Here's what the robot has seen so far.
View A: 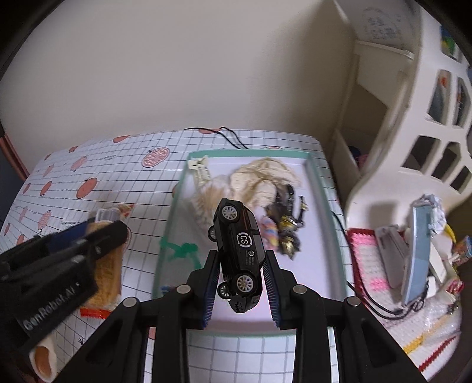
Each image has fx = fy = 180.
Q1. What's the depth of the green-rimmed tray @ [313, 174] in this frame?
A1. 30.0cm.

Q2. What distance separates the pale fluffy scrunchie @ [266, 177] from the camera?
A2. 26.5cm.

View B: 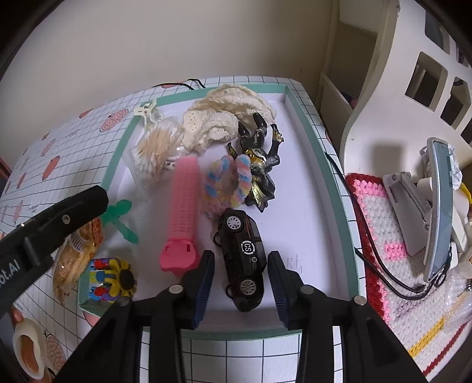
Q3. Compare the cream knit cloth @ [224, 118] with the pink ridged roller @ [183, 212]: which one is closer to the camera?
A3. The pink ridged roller.

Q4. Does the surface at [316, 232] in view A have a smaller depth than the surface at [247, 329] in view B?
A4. No.

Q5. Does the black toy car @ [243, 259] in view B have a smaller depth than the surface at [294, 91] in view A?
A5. Yes.

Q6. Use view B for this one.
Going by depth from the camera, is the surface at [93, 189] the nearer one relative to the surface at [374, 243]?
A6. Yes.

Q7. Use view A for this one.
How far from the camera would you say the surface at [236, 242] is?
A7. 10.5cm.

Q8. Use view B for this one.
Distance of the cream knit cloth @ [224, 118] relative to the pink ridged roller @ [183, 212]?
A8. 9.8cm.

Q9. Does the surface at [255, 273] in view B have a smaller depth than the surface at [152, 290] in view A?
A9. Yes.

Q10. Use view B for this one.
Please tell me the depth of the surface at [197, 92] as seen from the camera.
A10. 22.7cm.

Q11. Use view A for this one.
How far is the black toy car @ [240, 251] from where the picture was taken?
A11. 10.3cm.

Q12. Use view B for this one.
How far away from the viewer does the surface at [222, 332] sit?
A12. 10.2cm.

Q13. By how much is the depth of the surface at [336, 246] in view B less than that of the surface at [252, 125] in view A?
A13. 34.9cm.

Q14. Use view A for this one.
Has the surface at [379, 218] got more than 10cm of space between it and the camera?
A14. Yes.

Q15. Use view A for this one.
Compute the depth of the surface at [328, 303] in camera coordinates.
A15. 6.8cm.

